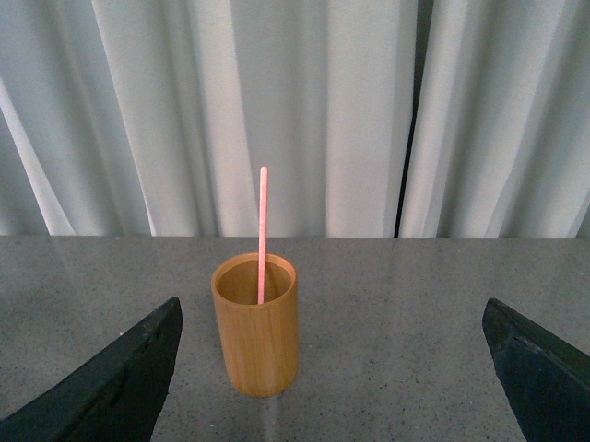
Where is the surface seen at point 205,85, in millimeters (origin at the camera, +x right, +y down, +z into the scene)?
(-132, -205, 533)

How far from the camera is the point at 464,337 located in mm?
447

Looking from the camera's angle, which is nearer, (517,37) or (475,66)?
(517,37)

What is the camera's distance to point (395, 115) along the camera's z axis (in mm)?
534

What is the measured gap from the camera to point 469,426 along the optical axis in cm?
34.9

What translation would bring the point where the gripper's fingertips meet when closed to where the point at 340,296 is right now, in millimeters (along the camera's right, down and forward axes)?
(55, 77, 416)

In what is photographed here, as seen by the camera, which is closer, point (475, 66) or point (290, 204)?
point (475, 66)

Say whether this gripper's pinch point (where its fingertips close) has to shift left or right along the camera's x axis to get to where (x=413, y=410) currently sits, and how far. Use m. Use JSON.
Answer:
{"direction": "right", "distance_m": 0.110}

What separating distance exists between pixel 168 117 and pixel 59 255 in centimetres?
30.2

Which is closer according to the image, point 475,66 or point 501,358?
point 501,358

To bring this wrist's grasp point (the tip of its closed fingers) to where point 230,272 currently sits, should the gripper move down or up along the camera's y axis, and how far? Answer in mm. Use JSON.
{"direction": "down", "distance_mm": 24}

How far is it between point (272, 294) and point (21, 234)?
59.3 centimetres

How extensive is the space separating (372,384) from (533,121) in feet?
1.45

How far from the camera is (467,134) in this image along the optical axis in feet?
1.94

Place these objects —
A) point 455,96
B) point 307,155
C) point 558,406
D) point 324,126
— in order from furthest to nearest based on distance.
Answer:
point 307,155, point 324,126, point 455,96, point 558,406

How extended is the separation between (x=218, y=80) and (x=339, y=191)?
25.2 centimetres

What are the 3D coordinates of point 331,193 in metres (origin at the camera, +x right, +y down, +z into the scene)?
(0.060, -0.053, 0.616)

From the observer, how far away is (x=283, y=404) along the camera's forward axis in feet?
1.22

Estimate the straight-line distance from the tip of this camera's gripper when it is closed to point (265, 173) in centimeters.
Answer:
27.9

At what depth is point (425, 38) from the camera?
525 millimetres

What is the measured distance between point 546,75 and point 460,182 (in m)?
0.20

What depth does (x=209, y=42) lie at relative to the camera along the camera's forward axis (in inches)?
19.29

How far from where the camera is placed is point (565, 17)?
0.46 m

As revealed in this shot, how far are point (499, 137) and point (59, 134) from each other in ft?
2.22

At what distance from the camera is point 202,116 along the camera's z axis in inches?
22.65

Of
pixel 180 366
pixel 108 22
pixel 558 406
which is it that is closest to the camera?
pixel 558 406

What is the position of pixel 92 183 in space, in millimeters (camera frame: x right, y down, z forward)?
(-355, -73, 637)
